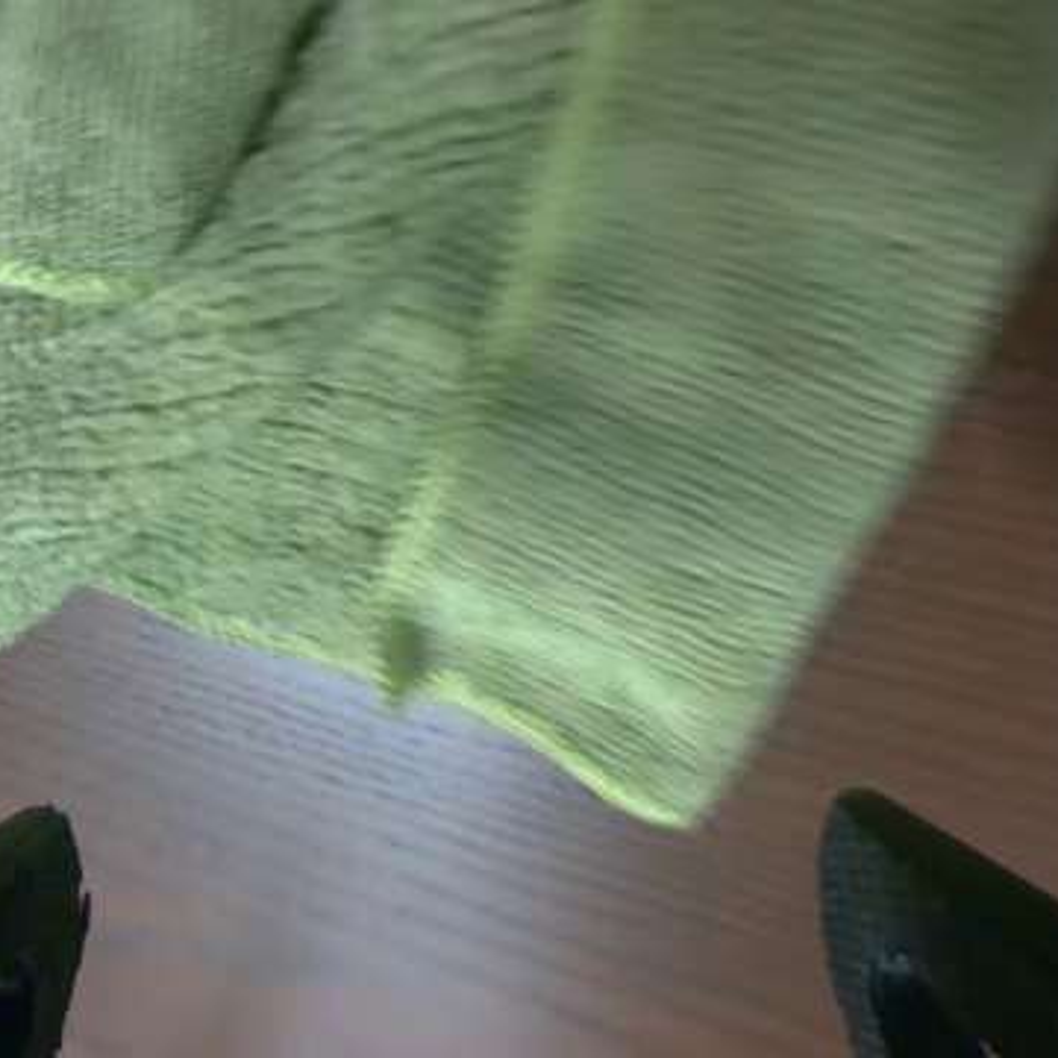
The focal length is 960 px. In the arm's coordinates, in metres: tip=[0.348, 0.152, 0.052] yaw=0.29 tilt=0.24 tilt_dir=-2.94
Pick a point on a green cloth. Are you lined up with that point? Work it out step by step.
Green cloth: at (401, 327)
Going straight down, the gripper lands at: (520, 607)
Offset right in the image ≈ -0.019 m
Offset up in the image ≈ 0.042 m
Image right, in the arm's axes = (cos(yaw), sin(yaw)) = (cos(0.29), sin(0.29)) = (0.958, 0.286)
Image up, in the arm's axes = (-sin(yaw), cos(yaw)) = (-0.286, 0.958)
Move = offset right × image right + offset up × image up = -0.019 × (0.958, 0.286) + 0.042 × (-0.286, 0.958) = (-0.030, 0.035) m
Goal = tip + move = (0.348, 0.152) + (-0.030, 0.035) = (0.318, 0.187) m
Distance to move = √((-0.030)² + 0.035²) = 0.046 m
Lined up (within 0.02 m)? 0.046 ≥ 0.02, so no
